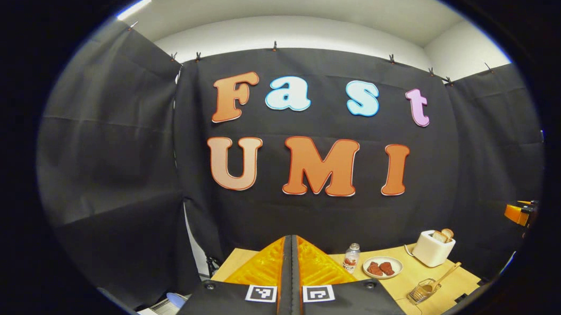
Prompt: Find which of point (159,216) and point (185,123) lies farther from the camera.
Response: Point (185,123)

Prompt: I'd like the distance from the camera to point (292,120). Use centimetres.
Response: 82 centimetres

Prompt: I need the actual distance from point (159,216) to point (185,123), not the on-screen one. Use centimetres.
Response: 62 centimetres

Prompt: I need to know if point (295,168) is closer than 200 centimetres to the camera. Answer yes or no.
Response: Yes

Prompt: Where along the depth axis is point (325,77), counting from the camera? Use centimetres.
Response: 81 centimetres

